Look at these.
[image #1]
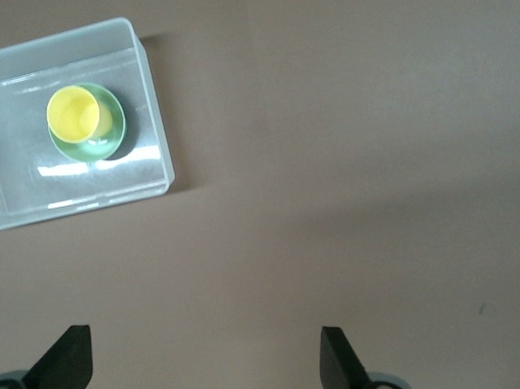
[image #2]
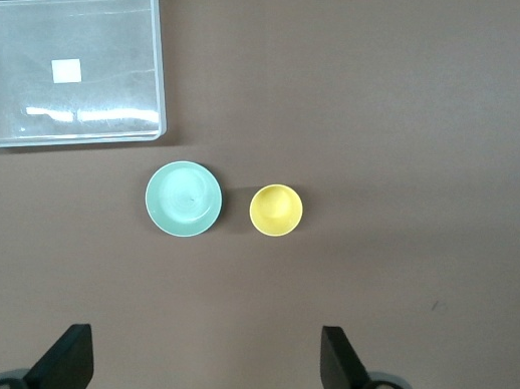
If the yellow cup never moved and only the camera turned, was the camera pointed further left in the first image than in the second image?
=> no
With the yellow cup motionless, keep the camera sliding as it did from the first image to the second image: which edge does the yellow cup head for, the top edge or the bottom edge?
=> the bottom edge
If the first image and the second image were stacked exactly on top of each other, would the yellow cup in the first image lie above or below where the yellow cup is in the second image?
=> above
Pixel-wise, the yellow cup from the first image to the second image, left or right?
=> right
